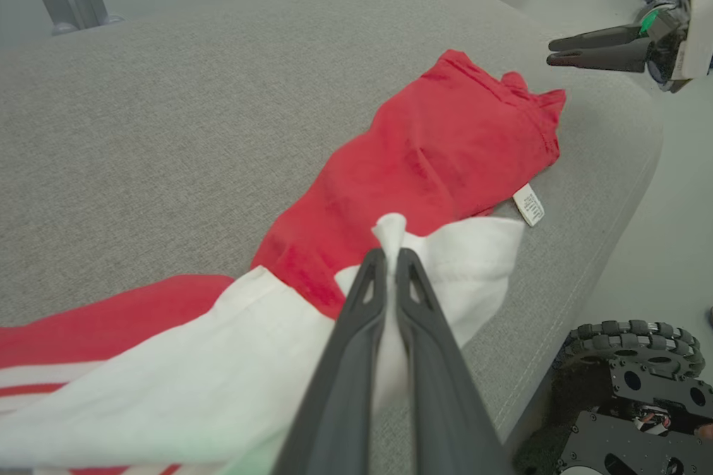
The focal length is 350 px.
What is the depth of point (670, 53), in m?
0.280
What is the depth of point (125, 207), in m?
0.201
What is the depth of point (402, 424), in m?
0.185
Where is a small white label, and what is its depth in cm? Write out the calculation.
Position in the image: (530, 207)
Edges: (519, 191), (539, 220)
Size in pixels = √((539 − 519)² + (220 − 191)²) = 35 px
Actual size ≈ 3.1 cm
Depth = focal length × actual size / size in pixels = 350 × 3.1 / 35 = 31.0 cm
